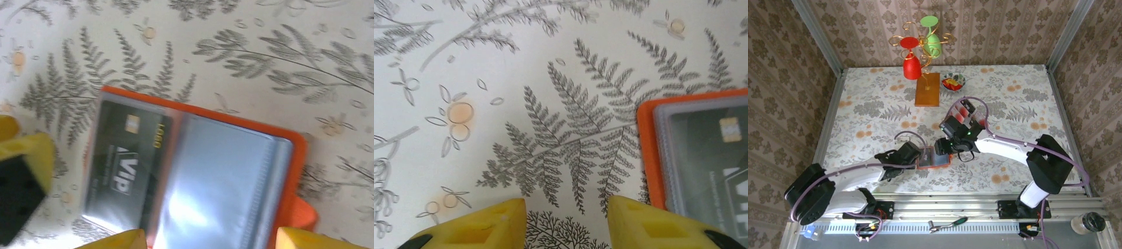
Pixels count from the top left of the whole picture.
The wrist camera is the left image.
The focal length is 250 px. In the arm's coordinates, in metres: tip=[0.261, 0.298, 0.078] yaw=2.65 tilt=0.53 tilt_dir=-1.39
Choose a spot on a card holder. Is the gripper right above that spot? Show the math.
Card holder: pixel (302, 213)
Spot straight below the gripper: (238, 209)
Gap right in the picture ≈ 0.032 m
Gap up in the picture ≈ -0.003 m
Picture right, in the arm's axes = (cos(yaw), sin(yaw)) = (cos(2.65), sin(2.65)) = (-0.882, 0.472)
Picture up, in the arm's axes = (-sin(yaw), cos(yaw)) = (-0.472, -0.882)
Move = gap right × picture right + gap up × picture up = 0.032 × (-0.882, 0.472) + (-0.003) × (-0.472, -0.882) = (-0.027, 0.018) m
Target = tip + move = (0.261, 0.298) + (-0.027, 0.018) = (0.234, 0.316) m
Distance to move = √((-0.027)² + 0.018²) = 0.032 m
Lined up (within 0.02 m)? 0.032 ≥ 0.02, so no
